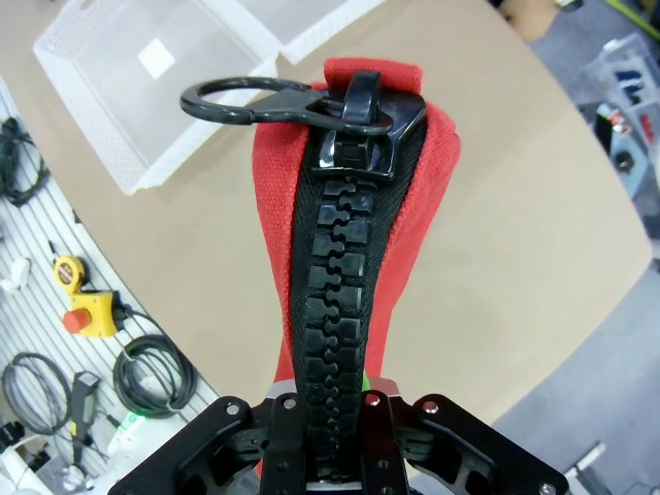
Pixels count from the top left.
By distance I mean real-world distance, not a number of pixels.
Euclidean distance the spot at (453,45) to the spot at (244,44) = 24.9 centimetres
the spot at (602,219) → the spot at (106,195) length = 65.4 centimetres
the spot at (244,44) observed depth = 39.0 centimetres
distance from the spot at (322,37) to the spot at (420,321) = 34.4 centimetres
